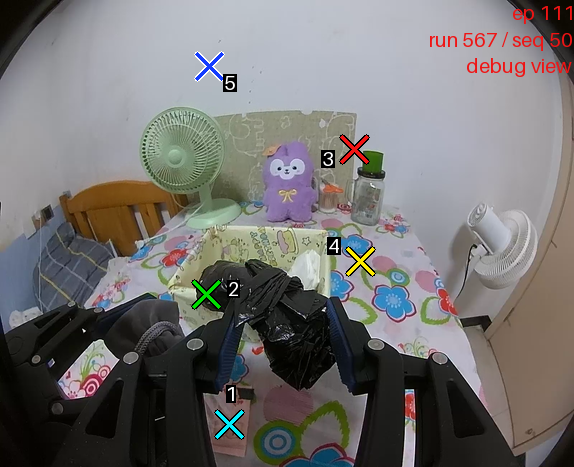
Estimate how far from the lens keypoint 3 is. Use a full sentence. Keypoint 3 appears at a camera distance of 22.5 inches.
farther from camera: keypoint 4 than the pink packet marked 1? Yes
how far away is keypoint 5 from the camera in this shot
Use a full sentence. The photo places keypoint 5 at a depth of 18.4 inches.
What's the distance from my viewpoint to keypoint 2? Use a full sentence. Keypoint 2 has a depth from the camera of 4.9 inches.
